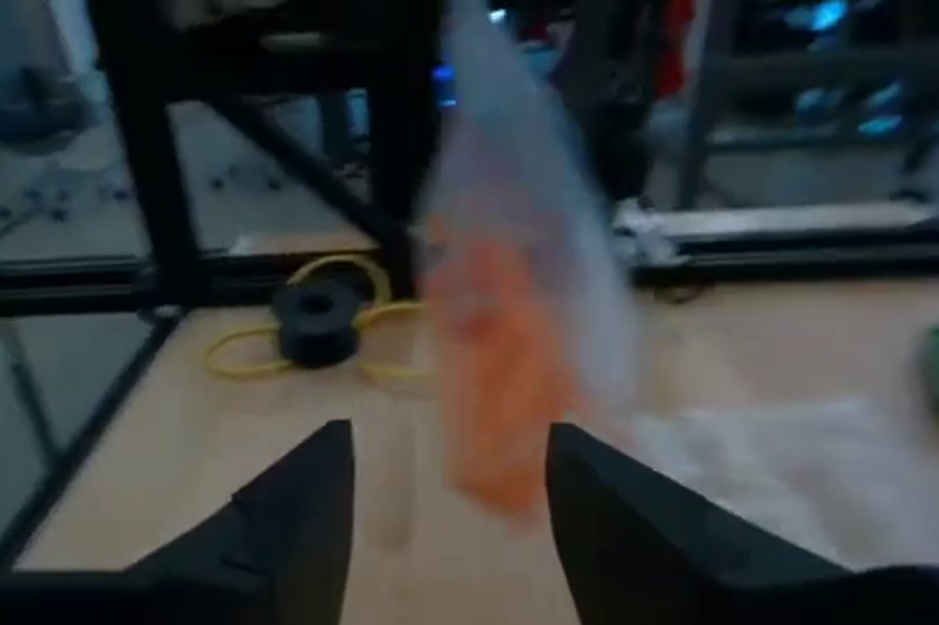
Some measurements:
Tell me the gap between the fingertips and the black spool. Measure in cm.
37.2

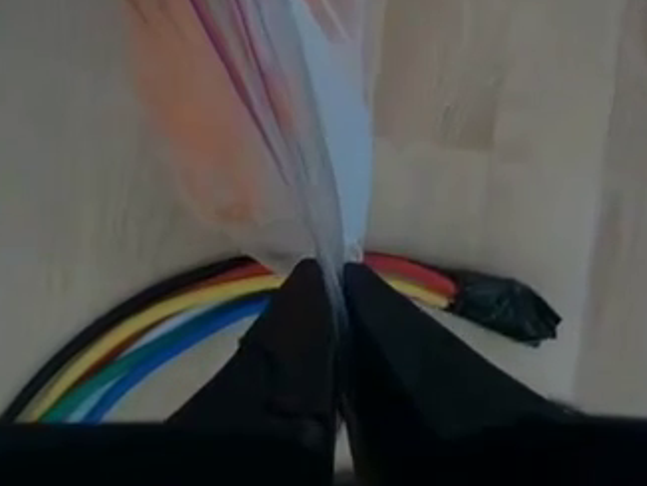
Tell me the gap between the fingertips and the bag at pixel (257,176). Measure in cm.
10.7

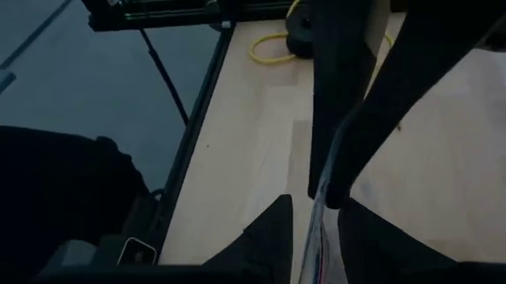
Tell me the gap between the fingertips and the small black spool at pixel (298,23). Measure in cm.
36.1

